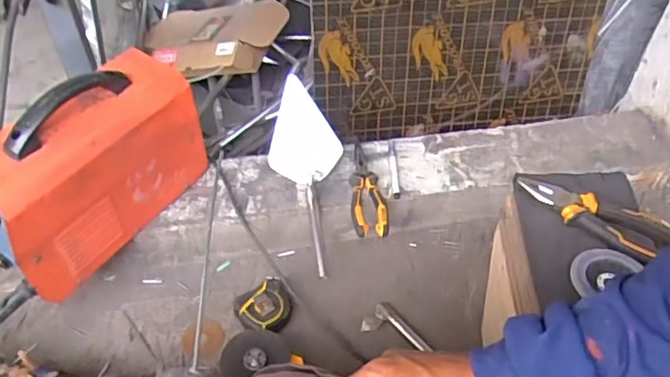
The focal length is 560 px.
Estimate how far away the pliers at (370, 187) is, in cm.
93.1
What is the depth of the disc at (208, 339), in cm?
85.7
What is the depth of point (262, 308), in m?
0.850
